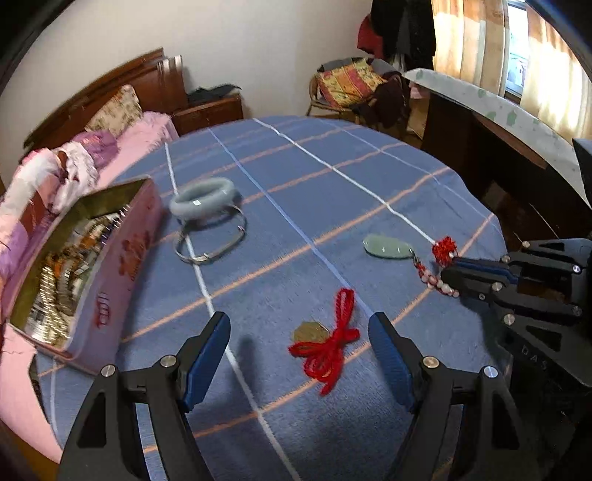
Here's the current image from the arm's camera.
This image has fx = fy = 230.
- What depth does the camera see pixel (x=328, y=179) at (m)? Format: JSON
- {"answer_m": 0.246}
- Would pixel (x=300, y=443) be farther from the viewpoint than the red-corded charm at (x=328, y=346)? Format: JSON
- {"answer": false}
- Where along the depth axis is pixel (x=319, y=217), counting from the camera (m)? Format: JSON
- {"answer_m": 0.205}
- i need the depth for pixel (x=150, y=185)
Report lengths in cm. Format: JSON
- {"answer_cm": 19.3}
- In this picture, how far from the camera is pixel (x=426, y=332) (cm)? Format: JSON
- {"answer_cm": 12.6}
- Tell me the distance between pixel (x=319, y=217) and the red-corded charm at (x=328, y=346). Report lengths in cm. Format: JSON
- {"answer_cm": 12.0}
